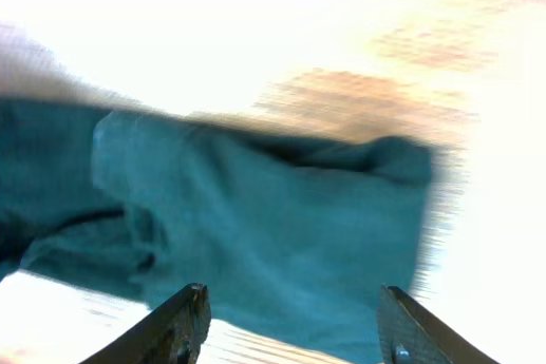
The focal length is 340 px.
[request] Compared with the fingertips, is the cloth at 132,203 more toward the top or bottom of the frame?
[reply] The cloth at 132,203 is nearer the top of the frame than the fingertips.
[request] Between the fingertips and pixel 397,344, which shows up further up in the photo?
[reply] In the photo, the fingertips appear further up.
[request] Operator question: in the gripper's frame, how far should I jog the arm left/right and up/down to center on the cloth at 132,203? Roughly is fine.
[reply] The sideways and vertical offset from the gripper's axis to the cloth at 132,203 is 9 centimetres to the left and 2 centimetres down.
